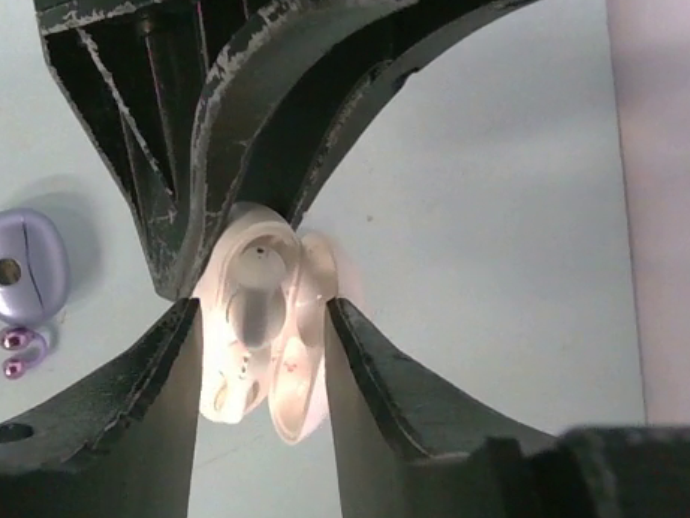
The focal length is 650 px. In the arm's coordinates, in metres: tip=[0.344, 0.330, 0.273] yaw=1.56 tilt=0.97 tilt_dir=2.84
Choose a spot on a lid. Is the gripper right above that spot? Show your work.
Lid: at (307, 340)
Going straight down, the gripper lands at: (240, 306)
Gap right in the picture ~ 0.018 m
Gap up in the picture ~ -0.010 m
Picture right, in the arm's axes = (cos(yaw), sin(yaw)) = (cos(1.56), sin(1.56)) = (0.011, 1.000)
Picture up, in the arm's axes = (-sin(yaw), cos(yaw)) = (-1.000, 0.011)
Move = gap right * picture right + gap up * picture up = 0.018 * (0.011, 1.000) + (-0.010) * (-1.000, 0.011) = (0.010, 0.018) m
New position = tip + move = (0.344, 0.330) + (0.010, 0.018) = (0.354, 0.348) m
Distance to move = sqrt(0.010**2 + 0.018**2) = 0.021 m
Lined up (within 0.02 m)? 0.021 >= 0.02, so no
